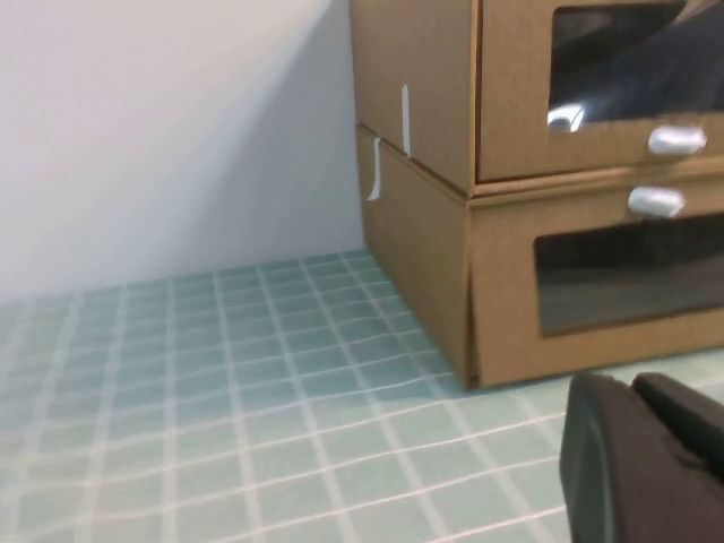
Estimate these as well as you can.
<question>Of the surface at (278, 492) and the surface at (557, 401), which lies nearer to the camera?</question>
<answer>The surface at (278, 492) is closest.</answer>
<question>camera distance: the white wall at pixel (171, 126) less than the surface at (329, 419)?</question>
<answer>no</answer>
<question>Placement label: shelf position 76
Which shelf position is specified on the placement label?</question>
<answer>Shelf position 76</answer>
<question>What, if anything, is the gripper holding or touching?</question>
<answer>Nothing visible</answer>
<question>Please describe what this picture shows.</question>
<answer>The picture shows a brown cabinet-like unit with dark panels and white knobs standing on a pale green surface with a white grid, in front of a pale wall, with part of a dark gripper at the lower right.</answer>
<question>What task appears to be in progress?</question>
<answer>No specific task is evident, although the camera is facing a brown cabinet-like unit with white knobs.</answer>
